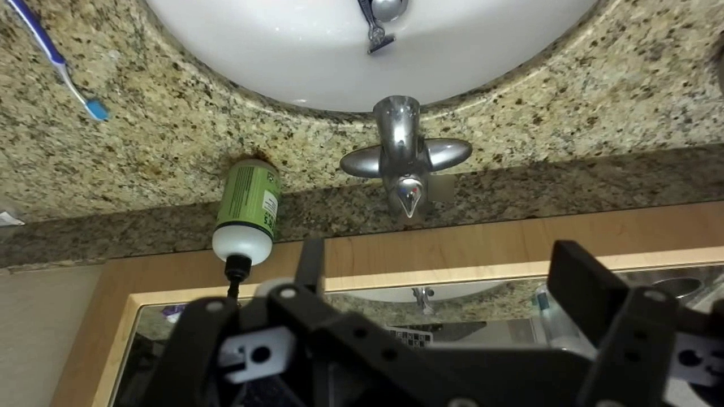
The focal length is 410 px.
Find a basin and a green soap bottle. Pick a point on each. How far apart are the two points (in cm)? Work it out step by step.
Basin: at (272, 51), depth ≈ 43.7 cm
Green soap bottle: at (249, 198), depth ≈ 46.9 cm
Difference across the image ≈ 15.9 cm
Depth difference = 46.9 − 43.7 = 3.2 cm
Straight-line distance = √(difference across the image² + depth difference²) = √(15.9² + 3.2²) = 16.2 cm
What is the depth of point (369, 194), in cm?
53.0
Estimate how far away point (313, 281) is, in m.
0.126
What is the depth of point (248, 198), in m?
0.469
